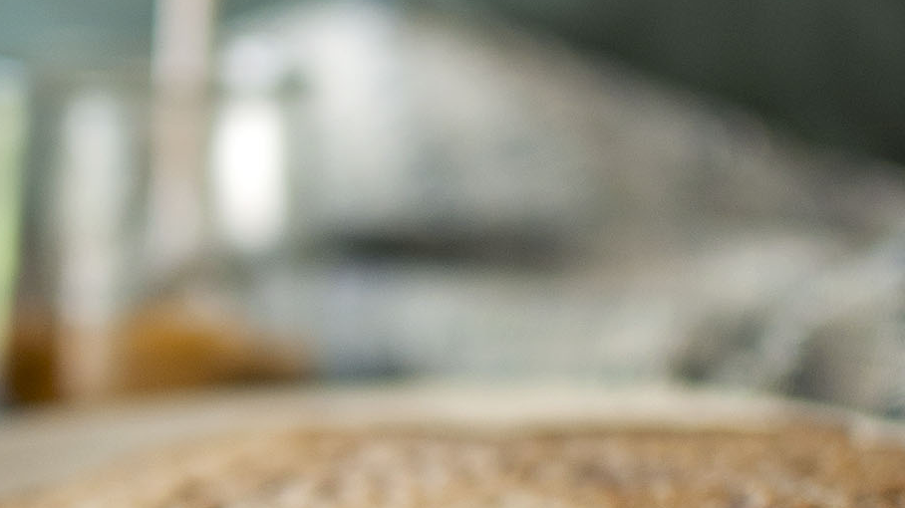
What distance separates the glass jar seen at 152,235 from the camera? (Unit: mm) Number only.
618
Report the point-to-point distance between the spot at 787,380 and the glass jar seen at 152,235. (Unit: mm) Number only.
150
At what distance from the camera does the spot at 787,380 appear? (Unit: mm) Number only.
600
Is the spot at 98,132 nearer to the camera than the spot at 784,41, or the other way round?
spot at 98,132
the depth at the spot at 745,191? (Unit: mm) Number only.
752
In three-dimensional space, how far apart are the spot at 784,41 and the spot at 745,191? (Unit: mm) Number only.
70
